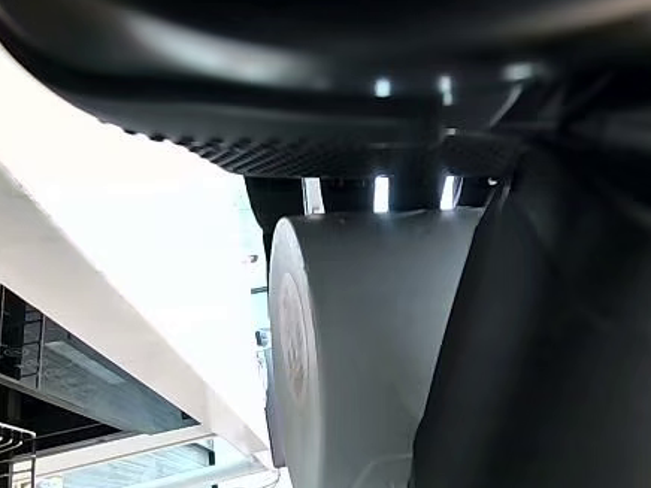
Q1. How far is pixel (285,312) away from the cup at (362,348) in centimetres?
A1. 2.3 cm

Q2. How far does the cup at (362,348) lie from the point of view of this shot in centimetres?
A2. 8.1 cm

Q3. Estimate depth: pixel (451,254). Measure in centimetres.
A3. 8.7 cm

Q4. Is pixel (381,238) in excess of 4.2 cm from the lens?
A4. Yes

Q5. So how far away from us is pixel (296,345) in this picture in centimetres?
A5. 9.3 cm

Q6. From the camera's point of view, is pixel (420,235) more than 13 cm away?
A6. No

Q7. If I drew a straight line from pixel (451,254) to pixel (381,238), how long would it be in centimetres?
A7. 1.4 cm

Q8. Work out how far pixel (212,139) is from the camera's viewpoint. Measure in centimetres.
A8. 6.8 cm

